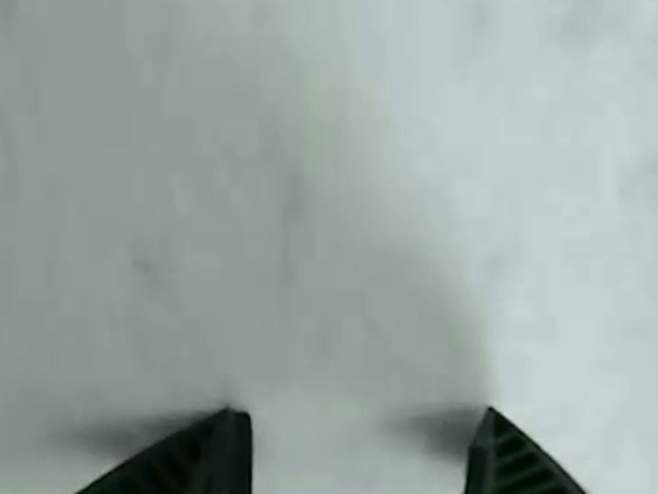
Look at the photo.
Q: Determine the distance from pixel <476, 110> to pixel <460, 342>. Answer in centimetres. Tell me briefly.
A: 3.7 cm
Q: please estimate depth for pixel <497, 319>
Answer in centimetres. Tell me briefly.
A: Somewhere near 13.4 cm.
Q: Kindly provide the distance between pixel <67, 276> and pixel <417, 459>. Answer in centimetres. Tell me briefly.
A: Around 6.6 cm, point to point.
